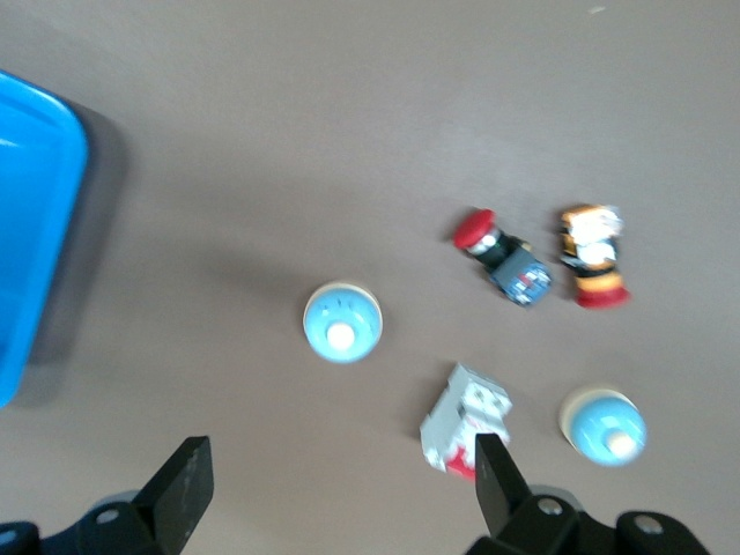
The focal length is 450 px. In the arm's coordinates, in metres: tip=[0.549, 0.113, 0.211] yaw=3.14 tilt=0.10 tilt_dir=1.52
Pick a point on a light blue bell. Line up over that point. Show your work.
Light blue bell: pixel (342, 323)
Where the gripper would land: (356, 310)
Gap right in the image ≈ -0.010 m
Gap up in the image ≈ -0.007 m
Image right, in the arm's axes = (cos(yaw), sin(yaw)) = (cos(3.14), sin(3.14)) = (-1.000, 0.002)
Image up, in the arm's axes = (-sin(yaw), cos(yaw)) = (-0.002, -1.000)
Move = gap right × image right + gap up × image up = -0.010 × (-1.000, 0.002) + (-0.007) × (-0.002, -1.000) = (0.010, 0.007) m
Goal = tip + move = (0.549, 0.113) + (0.010, 0.007) = (0.559, 0.120) m
Distance to move = √(0.010² + 0.007²) = 0.012 m
Lined up before the move (within 0.02 m)? 0.012 < 0.02, so yes
